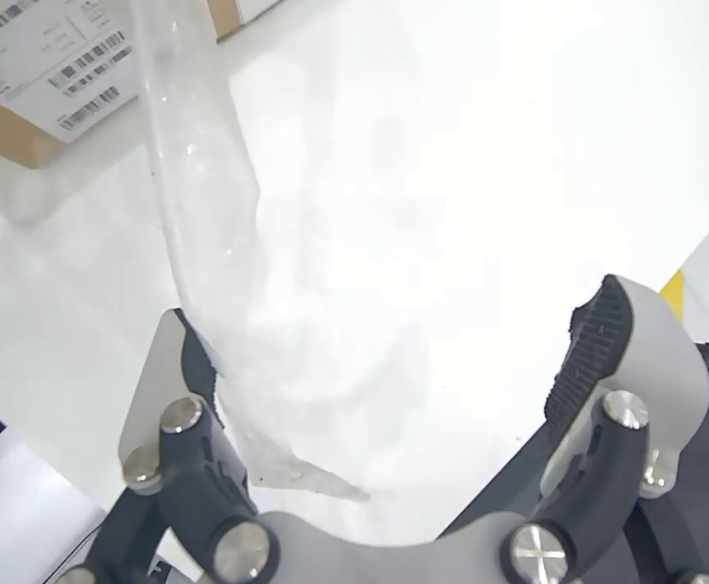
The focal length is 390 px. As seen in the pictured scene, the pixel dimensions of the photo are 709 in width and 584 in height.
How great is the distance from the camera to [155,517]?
8.5cm

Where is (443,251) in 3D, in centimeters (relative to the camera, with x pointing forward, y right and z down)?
(25.7, 5.5, -2.7)

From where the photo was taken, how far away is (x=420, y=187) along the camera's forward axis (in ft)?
0.831

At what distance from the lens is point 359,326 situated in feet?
0.827

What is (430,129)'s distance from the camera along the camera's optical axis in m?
0.253

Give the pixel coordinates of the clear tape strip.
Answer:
(183, 195)

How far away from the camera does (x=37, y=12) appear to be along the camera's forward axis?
0.144 meters

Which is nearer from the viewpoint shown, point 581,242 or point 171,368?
point 171,368

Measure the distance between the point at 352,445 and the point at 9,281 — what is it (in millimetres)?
215

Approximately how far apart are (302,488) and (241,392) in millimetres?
72

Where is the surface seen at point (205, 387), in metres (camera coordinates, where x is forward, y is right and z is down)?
(0.099, -0.037, 0.023)

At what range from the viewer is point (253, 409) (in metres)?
0.246

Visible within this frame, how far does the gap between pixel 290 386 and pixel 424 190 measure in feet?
0.495

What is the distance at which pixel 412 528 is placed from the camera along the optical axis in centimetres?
26.1

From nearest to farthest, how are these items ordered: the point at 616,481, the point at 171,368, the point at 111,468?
the point at 616,481
the point at 171,368
the point at 111,468

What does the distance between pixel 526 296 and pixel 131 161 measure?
0.259 metres

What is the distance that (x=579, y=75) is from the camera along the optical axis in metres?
0.267
